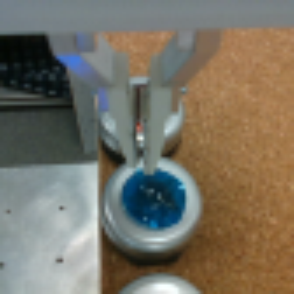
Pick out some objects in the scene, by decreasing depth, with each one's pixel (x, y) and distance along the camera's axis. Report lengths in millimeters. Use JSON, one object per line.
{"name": "black keyboard", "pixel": [26, 61], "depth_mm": 1865}
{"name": "perforated metal plate", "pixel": [47, 215], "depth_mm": 729}
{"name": "round silver metal container", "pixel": [173, 131], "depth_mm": 279}
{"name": "blue translucent gel", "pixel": [159, 201], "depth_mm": 239}
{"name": "round silver metal container", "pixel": [127, 236], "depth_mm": 233}

